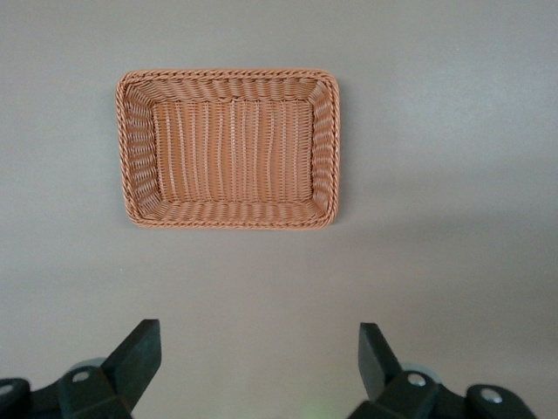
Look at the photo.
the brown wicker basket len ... 345 millimeters
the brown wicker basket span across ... 244 millimeters
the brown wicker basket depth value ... 541 millimeters
